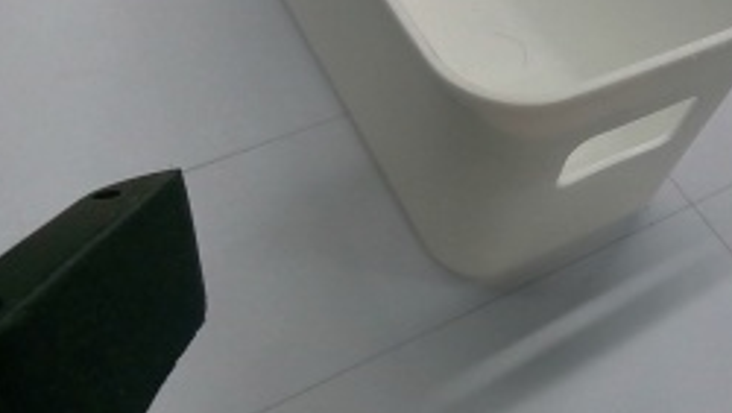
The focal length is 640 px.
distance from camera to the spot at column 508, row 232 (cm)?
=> 17.3 centimetres.
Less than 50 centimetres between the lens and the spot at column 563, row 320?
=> Yep.
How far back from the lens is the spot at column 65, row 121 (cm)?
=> 25.3 centimetres.
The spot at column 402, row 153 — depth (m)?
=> 0.187 metres.
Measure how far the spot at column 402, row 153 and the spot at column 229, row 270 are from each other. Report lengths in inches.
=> 2.8 inches.
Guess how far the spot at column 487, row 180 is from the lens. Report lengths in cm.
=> 14.8 centimetres.
